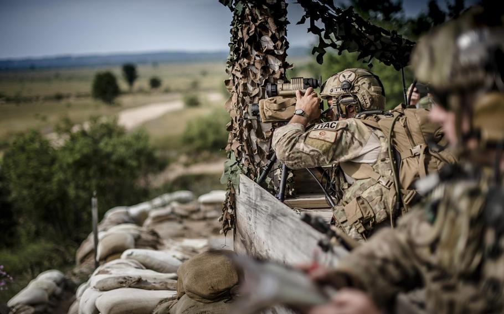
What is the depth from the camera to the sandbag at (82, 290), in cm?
584.4
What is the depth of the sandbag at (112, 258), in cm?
710.9
